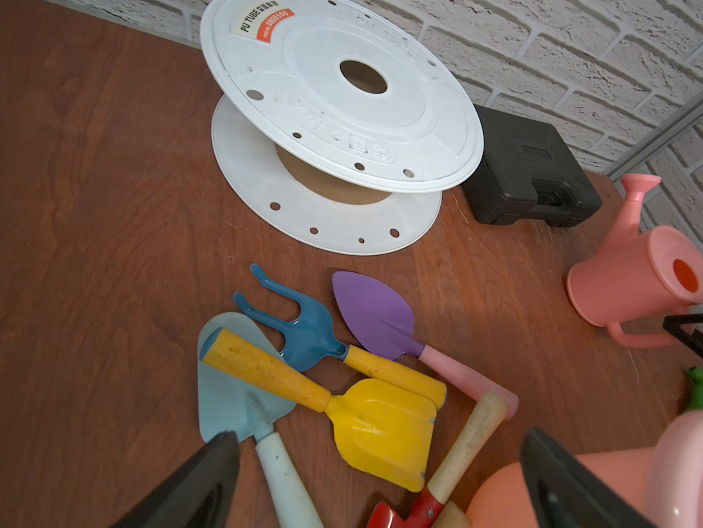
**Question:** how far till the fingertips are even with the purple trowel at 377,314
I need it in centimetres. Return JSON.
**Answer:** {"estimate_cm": 19}

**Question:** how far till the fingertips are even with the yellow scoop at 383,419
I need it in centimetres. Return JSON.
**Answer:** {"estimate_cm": 11}

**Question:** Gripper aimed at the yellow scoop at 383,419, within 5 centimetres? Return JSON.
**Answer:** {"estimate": false}

